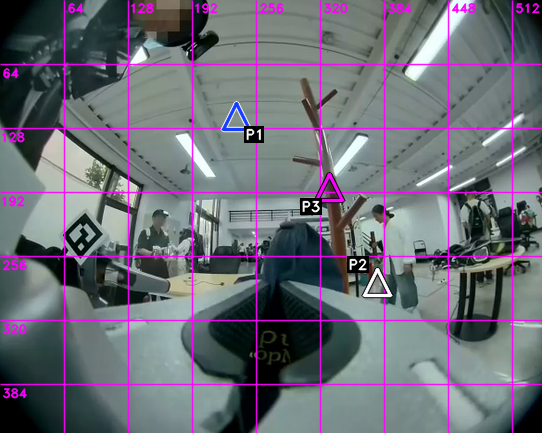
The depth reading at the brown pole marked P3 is 1.0ft.
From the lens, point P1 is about 5.6ft away.
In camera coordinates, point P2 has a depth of 9.1ft.
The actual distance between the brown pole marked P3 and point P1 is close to 6.7ft.
